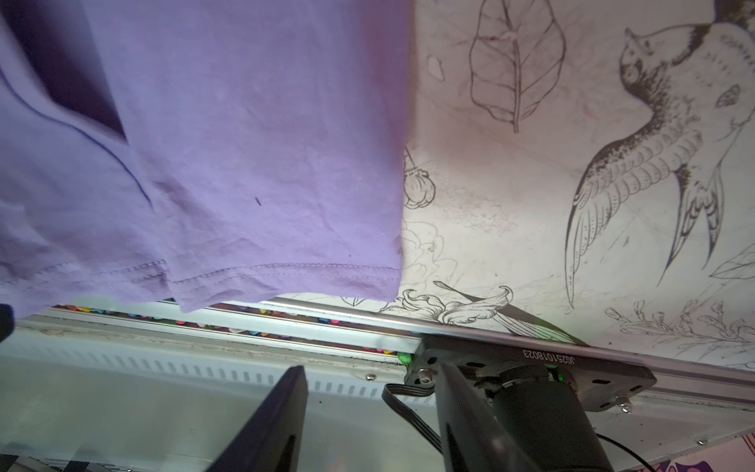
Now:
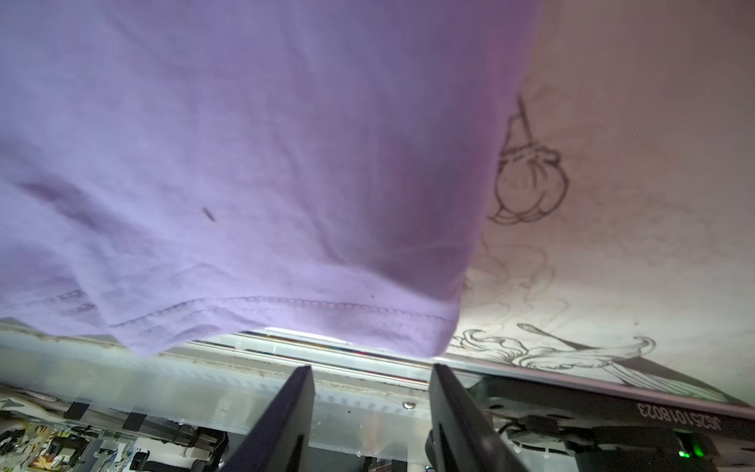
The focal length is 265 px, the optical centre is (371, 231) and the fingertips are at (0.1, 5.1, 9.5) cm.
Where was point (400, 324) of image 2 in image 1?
[367, 276]
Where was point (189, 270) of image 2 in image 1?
[232, 243]
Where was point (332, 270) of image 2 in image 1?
[325, 237]
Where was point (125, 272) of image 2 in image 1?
[194, 242]
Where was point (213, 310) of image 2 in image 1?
[240, 276]
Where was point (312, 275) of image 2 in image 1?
[313, 242]
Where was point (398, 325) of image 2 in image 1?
[366, 277]
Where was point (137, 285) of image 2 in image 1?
[198, 252]
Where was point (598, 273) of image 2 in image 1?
[464, 239]
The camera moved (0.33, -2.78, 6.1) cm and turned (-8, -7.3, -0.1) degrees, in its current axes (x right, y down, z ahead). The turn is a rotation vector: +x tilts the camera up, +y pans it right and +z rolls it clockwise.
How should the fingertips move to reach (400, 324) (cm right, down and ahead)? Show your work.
Match in image 1: (367, 276)
Lens distortion: small
Corrected for the turn = (367, 276) rotated by (8, 7.3, 0.1) degrees = (401, 239)
Disparity in y = 239 - 324 = -85 px
Pixels from centre = 239 - 231 = 8 px
Depth = (focal length * move down - pixels from centre * move ahead) / disparity = (265 * (-2.78) - 8 * 6.1) / (-85) = (-736.7 - 48.8) / (-85) = -785.5 / (-85) = 9.2 cm
Right of the camera ~ 1.0 cm
Down from the camera ~ 3.0 cm
From the fingertips = (right, down, depth) - fingertips = (1.0, 3.0, 9.2) - (0.1, 5.1, 9.5) = (0.9, -2.1, -0.3) cm
Between the fingers? no
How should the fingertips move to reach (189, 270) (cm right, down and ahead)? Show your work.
Match in image 1: (232, 243)
Lens distortion: small
Corrected for the turn = (232, 243) rotated by (8, 7.3, 0.1) degrees = (272, 206)
Disparity in x = 272 - 189 = 83 px
Pixels from centre = 272 - 371 = -99 px
Depth = (focal length * move right - pixels from centre * move ahead) / disparity = (265 * 0.33 - (-99) * 6.1) / 83 = (87.45 - (-603.9)) / 83 = 691.35 / 83 = 8.3 cm
Right of the camera = (x - centre x) * depth / focal length = (189 - 371) * 8.3 / 265 = -5.7 cm
Down from the camera = (y - centre y) * depth / focal length = (270 - 231) * 8.3 / 265 = 1.2 cm
From the fingertips = (right, down, depth) - fingertips = (-5.7, 1.2, 8.3) - (0.1, 5.1, 9.5) = (-5.8, -3.9, -1.2) cm
Between the fingers? no
